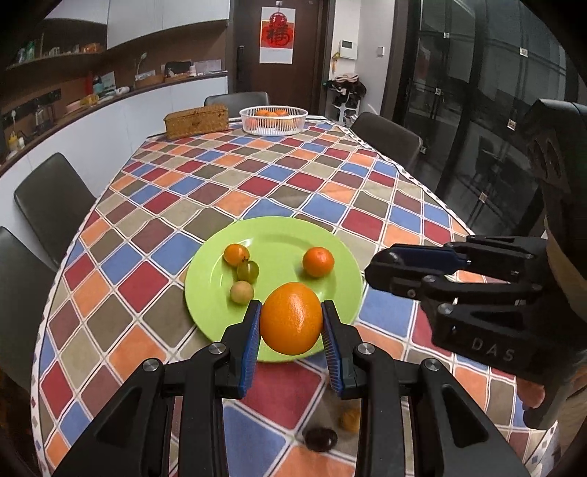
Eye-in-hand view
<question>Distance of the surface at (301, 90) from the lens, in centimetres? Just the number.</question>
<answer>192.8</answer>
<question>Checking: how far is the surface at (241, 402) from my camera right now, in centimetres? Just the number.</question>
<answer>18.0</answer>
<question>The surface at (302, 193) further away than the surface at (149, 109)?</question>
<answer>nope</answer>
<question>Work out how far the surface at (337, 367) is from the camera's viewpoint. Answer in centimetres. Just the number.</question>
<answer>7.3</answer>
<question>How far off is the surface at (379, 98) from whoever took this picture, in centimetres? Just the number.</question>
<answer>151.8</answer>
